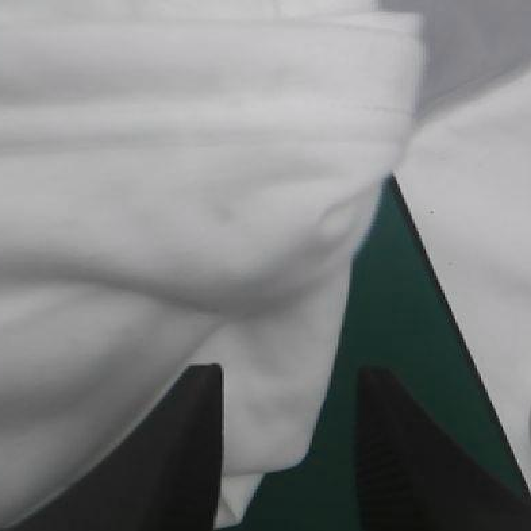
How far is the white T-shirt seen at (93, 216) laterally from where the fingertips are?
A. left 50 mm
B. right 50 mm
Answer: A. left 50 mm
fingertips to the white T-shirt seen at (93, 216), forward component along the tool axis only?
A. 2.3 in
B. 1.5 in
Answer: A. 2.3 in
